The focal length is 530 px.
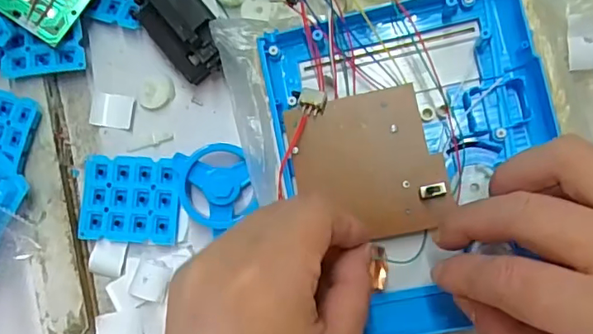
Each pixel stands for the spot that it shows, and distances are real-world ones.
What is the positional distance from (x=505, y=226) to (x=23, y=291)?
271mm

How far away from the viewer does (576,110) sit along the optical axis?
272mm

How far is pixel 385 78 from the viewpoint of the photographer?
271 millimetres

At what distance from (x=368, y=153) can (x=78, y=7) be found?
7.61 inches

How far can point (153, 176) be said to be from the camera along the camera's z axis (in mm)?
314

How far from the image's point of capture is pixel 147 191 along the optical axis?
31.4cm

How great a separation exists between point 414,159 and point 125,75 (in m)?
0.189

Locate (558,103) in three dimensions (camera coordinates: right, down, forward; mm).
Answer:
(126, -30, 253)

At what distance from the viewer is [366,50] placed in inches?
10.65

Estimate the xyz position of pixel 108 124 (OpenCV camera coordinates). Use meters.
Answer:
(-0.115, -0.026, 0.323)

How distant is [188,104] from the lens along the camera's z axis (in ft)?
1.061

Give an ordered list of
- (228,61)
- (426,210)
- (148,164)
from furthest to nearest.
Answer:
(148,164), (228,61), (426,210)

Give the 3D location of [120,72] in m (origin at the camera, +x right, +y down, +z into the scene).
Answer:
(-0.111, -0.060, 0.332)

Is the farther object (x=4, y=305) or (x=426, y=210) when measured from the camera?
(x=4, y=305)

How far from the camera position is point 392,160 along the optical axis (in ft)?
0.867

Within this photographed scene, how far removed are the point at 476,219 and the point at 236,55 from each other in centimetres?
15.0

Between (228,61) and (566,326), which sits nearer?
(566,326)

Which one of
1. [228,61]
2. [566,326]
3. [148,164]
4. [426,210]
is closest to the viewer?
[566,326]

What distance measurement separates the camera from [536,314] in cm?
18.4

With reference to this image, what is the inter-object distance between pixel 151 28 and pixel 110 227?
0.395ft

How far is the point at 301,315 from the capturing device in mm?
186

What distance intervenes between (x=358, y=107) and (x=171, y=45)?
0.117m

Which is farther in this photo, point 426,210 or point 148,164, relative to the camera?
point 148,164
